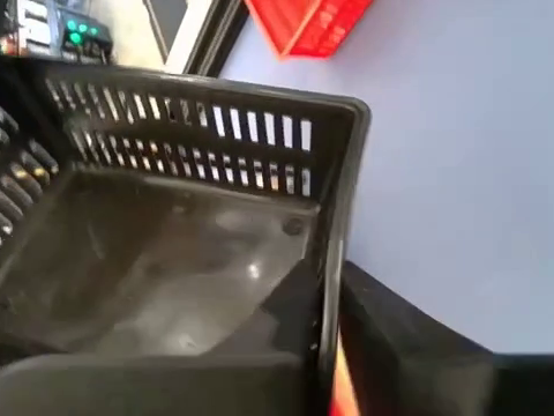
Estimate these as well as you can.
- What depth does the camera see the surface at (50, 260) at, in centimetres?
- 20.9 centimetres
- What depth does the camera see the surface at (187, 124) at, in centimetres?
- 17.7 centimetres
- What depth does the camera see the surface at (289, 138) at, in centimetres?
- 16.8 centimetres
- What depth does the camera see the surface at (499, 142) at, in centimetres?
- 22.9 centimetres
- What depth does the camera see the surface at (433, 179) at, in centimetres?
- 26.5 centimetres
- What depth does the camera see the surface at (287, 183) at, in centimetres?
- 18.7 centimetres
